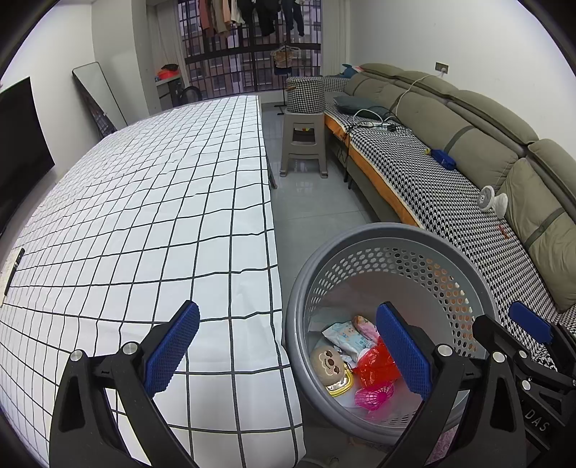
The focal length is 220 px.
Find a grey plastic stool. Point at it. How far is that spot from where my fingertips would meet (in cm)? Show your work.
Where the fingertips would meet: pixel (287, 298), depth ~ 13.1 cm
Grey plastic stool: pixel (302, 148), depth ~ 153.2 cm
Forward = object depth - fingertip depth = 153.2 - 13.1 = 140.1 cm
Right of the fingertips ~ 10.8 cm
Down from the fingertips ~ -71.5 cm
Distance = sqrt(forward**2 + right**2 + down**2) = sqrt(140.1**2 + 10.8**2 + (-71.5)**2) = 157.7 cm
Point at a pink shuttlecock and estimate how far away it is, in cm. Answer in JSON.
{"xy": [373, 397], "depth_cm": 28.2}
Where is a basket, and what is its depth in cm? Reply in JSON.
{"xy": [405, 265], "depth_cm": 30.1}
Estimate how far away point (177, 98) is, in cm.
235.4
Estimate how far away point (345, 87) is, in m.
2.206
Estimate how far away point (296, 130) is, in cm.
148.2
